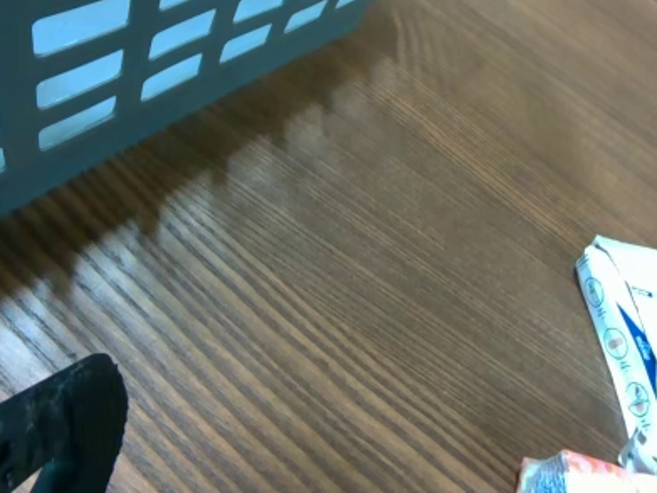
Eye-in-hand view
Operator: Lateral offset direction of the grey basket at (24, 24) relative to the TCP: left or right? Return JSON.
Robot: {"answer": "left"}
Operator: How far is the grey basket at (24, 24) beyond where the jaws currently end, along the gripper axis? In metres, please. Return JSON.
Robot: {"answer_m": 0.064}
